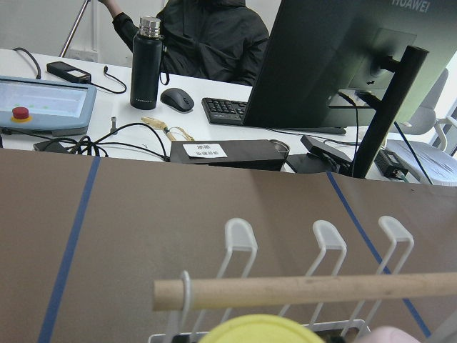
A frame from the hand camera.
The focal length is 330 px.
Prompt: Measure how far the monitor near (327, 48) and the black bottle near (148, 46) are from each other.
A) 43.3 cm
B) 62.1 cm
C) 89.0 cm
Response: A)

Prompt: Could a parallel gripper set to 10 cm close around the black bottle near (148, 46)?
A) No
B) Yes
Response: B)

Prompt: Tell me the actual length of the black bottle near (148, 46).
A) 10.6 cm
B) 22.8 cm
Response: B)

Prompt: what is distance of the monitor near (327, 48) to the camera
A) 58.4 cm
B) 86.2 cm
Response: A)

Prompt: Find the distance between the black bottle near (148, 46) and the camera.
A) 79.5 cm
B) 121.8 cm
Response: A)

